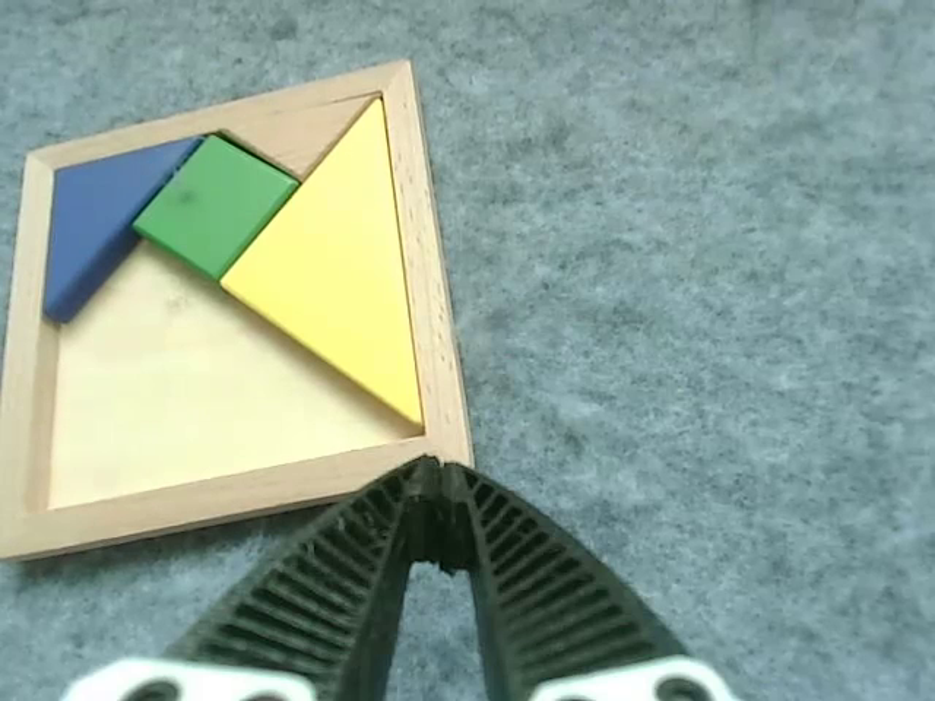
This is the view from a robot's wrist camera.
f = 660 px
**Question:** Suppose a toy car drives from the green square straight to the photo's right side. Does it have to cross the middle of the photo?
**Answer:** yes

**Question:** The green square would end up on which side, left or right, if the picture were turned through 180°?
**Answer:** right

